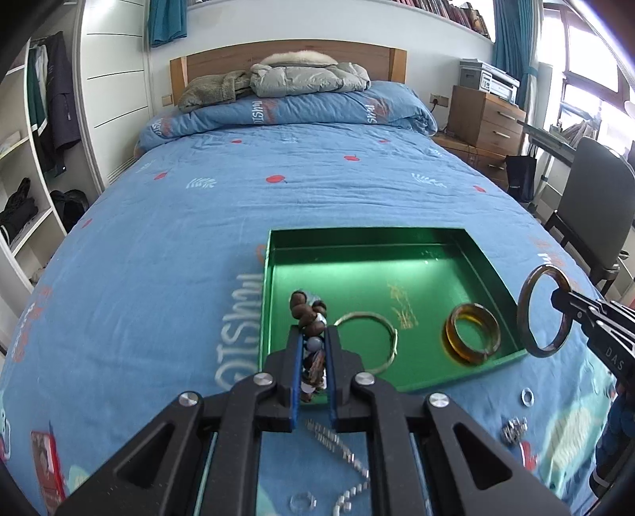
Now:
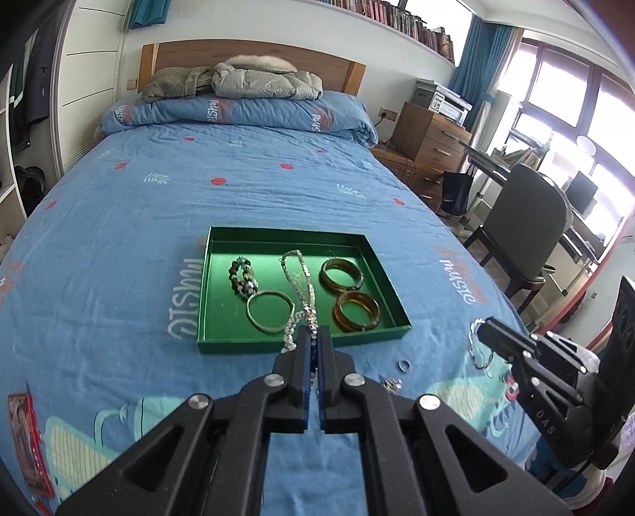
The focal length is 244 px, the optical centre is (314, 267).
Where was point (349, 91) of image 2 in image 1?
[396, 79]
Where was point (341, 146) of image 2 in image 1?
[402, 135]
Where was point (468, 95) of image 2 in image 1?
[512, 70]
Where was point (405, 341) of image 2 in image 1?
[525, 364]
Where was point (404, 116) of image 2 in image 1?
[456, 100]
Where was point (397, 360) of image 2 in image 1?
[519, 391]
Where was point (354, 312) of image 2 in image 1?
[470, 333]
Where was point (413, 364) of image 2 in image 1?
[535, 393]
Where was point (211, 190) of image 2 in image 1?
[268, 189]
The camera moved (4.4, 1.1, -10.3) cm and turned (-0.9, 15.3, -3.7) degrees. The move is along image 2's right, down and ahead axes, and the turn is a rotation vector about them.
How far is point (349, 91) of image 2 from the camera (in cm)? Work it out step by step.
Match in image 1: (396, 79)
Lens distortion: too large to triangulate
Estimated depth ~ 140.5 cm
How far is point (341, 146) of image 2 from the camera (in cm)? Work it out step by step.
Match in image 1: (402, 135)
Lens distortion: too large to triangulate
Estimated depth ~ 111.9 cm
